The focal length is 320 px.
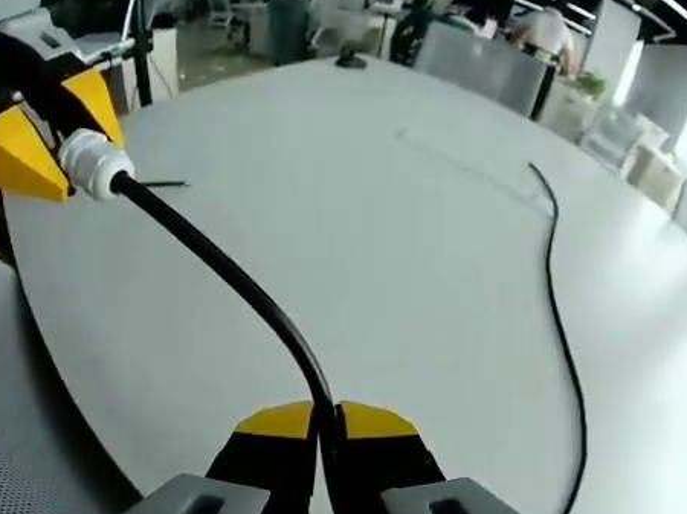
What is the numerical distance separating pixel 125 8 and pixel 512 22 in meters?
3.462

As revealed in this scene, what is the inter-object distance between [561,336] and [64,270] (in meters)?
0.519

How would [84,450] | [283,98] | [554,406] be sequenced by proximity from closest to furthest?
1. [84,450]
2. [554,406]
3. [283,98]

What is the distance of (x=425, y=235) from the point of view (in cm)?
35.6

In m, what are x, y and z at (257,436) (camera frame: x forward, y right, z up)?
(0.077, -0.023, -0.050)

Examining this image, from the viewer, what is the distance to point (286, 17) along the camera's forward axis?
277.4 centimetres

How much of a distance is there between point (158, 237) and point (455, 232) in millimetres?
332

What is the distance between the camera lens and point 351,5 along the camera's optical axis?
270.2cm

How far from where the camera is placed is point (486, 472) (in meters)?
0.184

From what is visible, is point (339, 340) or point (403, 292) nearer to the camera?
point (339, 340)

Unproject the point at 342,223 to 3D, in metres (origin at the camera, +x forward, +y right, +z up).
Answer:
(0.347, -0.001, 0.036)

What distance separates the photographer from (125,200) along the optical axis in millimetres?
320

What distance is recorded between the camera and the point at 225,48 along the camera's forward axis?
3671 millimetres

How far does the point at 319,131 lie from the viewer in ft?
1.644

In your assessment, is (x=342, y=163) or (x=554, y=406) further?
(x=342, y=163)

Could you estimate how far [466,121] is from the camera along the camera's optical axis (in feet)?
2.237

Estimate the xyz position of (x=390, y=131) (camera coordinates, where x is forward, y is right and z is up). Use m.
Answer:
(0.546, 0.087, 0.224)

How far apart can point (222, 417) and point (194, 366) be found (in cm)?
4.5

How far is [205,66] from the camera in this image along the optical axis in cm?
306.1

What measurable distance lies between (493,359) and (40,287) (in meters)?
0.440

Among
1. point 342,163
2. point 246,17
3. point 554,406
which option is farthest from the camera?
point 246,17

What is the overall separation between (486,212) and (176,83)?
81.36 inches

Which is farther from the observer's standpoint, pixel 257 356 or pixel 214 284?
pixel 214 284
